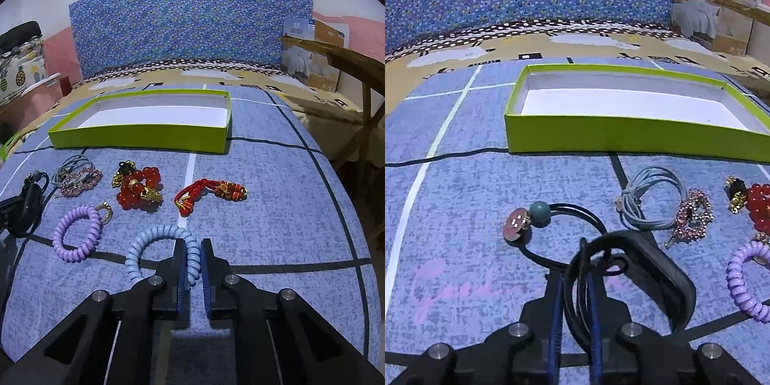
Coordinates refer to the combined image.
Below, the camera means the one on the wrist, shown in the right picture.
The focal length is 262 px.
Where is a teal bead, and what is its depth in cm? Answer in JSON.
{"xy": [539, 213], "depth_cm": 15.2}
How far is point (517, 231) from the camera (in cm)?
14.2
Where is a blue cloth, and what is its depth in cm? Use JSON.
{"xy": [459, 216], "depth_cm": 15.8}
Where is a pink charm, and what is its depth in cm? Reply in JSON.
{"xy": [517, 226], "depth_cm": 14.4}
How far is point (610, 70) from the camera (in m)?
0.29
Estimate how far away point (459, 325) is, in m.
0.11
